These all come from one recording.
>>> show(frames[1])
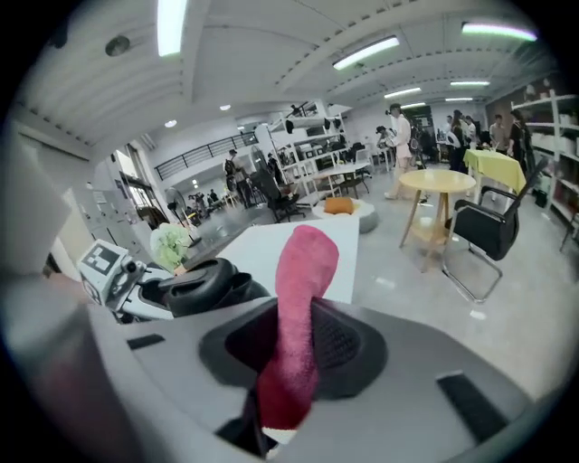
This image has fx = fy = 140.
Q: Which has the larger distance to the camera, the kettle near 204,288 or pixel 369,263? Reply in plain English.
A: I'd go with pixel 369,263.
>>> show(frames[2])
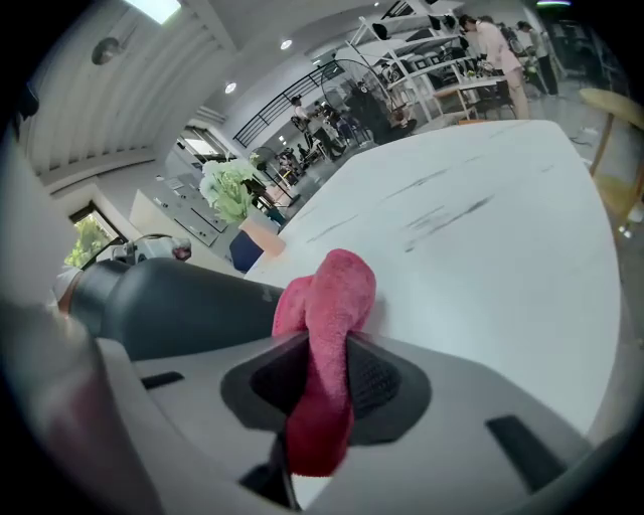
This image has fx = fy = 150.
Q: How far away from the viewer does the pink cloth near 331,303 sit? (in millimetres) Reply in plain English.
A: Maybe 94 millimeters.
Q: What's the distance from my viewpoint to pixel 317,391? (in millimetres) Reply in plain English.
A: That's 83 millimeters.
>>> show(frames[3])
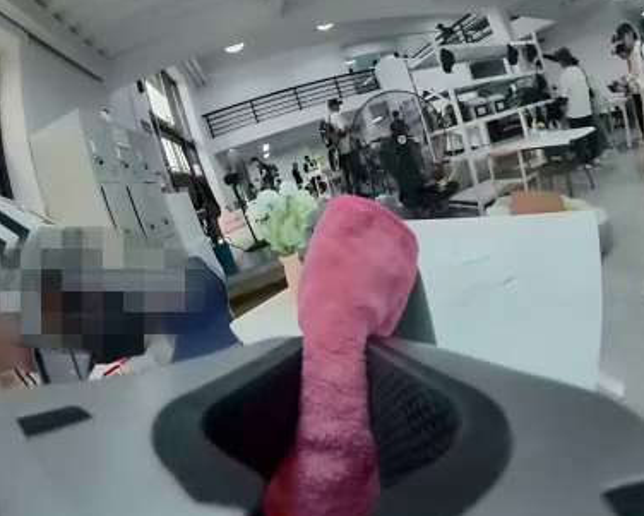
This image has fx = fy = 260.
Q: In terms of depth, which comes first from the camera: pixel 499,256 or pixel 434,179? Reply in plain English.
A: Should be pixel 499,256.
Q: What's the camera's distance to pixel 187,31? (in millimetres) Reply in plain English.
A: About 1824 millimeters from the camera.
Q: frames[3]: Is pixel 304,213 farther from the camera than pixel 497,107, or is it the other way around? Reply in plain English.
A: Pixel 497,107 lies farther out.
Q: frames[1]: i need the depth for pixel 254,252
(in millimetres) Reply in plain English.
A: The camera is 609 millimeters from pixel 254,252.
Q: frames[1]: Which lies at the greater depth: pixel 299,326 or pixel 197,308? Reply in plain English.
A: Pixel 197,308, I'd say.
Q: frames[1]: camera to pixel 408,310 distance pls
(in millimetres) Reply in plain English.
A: Close to 732 millimeters.
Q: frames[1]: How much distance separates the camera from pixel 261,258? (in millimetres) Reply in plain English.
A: Somewhere near 550 millimeters.
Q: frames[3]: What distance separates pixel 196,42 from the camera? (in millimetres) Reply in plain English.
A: Pixel 196,42 sits about 1910 millimeters away.
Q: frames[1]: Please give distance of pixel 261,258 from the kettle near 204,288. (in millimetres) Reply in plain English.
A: Roughly 433 millimeters in a straight line.
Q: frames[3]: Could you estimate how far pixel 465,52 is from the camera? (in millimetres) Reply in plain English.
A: The camera is 2017 millimeters from pixel 465,52.
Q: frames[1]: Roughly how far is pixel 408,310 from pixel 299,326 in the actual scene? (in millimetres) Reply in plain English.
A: I'd say 1162 millimeters.
